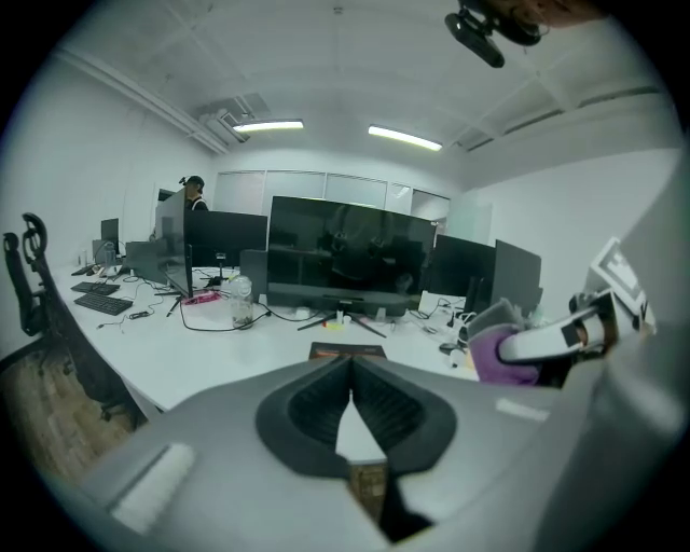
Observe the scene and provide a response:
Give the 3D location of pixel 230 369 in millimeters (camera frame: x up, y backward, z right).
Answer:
(-236, -322, -297)

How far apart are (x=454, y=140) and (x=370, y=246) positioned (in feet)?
10.567

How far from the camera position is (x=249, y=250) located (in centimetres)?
66.2

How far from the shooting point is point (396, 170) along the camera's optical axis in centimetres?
287.4

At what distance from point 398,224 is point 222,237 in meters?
1.090

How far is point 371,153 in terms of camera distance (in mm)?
2768

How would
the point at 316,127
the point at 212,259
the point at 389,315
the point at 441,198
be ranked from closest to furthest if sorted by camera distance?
the point at 389,315 → the point at 212,259 → the point at 316,127 → the point at 441,198

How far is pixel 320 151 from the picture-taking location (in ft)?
8.876

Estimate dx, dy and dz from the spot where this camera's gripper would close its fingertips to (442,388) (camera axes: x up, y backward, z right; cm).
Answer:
(0.5, 5.4, 3.2)

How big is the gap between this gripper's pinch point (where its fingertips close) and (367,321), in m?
0.612

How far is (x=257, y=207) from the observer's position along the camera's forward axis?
2.870m

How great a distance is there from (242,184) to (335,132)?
217.6 cm

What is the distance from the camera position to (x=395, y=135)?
2.052 meters

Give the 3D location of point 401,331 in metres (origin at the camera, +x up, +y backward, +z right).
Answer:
(-0.237, -0.650, 0.224)

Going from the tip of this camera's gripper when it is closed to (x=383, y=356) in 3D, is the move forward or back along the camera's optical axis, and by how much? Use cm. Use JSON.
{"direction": "forward", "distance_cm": 36.6}

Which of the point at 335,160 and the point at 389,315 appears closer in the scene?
the point at 389,315

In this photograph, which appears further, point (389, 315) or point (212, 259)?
point (212, 259)

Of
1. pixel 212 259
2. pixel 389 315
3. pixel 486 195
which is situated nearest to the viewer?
pixel 389 315

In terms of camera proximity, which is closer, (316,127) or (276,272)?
(276,272)

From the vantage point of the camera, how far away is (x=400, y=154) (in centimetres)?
279.0

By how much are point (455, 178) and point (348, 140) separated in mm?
2441

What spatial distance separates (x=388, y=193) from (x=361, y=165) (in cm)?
76.9

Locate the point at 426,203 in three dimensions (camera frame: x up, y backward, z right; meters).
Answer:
(1.544, -3.106, 1.655)

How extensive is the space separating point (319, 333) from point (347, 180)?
3.094 m

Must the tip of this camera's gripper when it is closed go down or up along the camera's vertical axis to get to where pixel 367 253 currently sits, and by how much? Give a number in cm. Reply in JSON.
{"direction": "up", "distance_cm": 13.3}

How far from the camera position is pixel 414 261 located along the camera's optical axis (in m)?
0.609

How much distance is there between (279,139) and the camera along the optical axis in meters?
2.580
